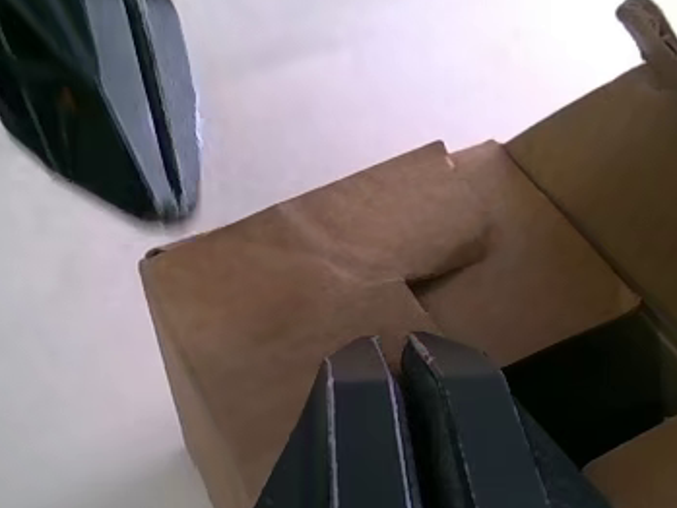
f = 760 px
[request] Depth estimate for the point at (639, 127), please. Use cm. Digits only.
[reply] 11.5
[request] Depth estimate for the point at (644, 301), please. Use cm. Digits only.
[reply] 11.0
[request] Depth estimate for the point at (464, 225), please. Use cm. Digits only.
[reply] 12.2
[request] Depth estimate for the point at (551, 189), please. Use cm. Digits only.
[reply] 12.5
